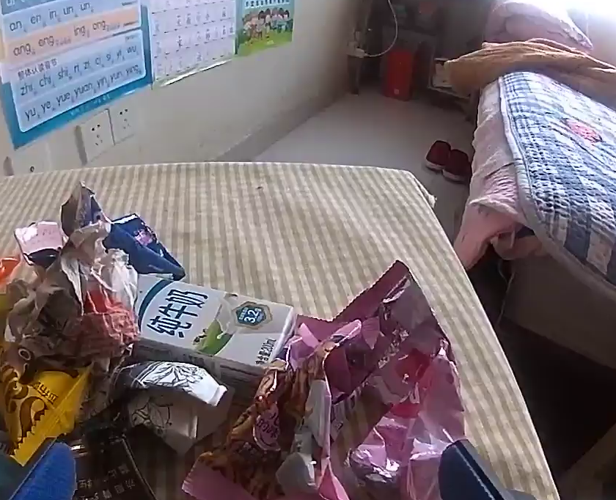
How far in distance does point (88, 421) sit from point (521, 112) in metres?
0.79

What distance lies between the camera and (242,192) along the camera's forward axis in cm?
43.7

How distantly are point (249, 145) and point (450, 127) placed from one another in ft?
3.60

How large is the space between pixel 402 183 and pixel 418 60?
209.7cm

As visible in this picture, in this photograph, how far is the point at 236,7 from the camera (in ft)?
3.82

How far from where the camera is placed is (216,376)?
0.23 meters

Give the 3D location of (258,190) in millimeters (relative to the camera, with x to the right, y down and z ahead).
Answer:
(-48, -59, 440)

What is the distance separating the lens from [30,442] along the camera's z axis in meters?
0.14

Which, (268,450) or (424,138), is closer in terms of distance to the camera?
(268,450)

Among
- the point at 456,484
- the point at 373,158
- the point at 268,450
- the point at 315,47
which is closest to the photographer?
the point at 456,484

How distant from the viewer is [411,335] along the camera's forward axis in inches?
10.34

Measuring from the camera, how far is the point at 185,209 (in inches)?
15.91

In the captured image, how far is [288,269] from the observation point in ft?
1.13

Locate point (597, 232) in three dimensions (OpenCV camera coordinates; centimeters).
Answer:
(28.3, -2.9, 37.5)

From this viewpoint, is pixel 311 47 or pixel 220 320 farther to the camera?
pixel 311 47

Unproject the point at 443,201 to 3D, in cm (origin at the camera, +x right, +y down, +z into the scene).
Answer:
(44.2, -16.7, 142.6)

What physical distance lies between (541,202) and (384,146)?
140.8 centimetres

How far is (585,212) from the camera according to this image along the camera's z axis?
0.39m

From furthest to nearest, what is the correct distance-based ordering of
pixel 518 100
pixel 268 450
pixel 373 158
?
pixel 373 158
pixel 518 100
pixel 268 450

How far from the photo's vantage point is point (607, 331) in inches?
17.34

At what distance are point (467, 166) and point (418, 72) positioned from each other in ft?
3.32

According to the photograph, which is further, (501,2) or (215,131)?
(501,2)

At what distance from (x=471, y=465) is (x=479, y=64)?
1.45 metres
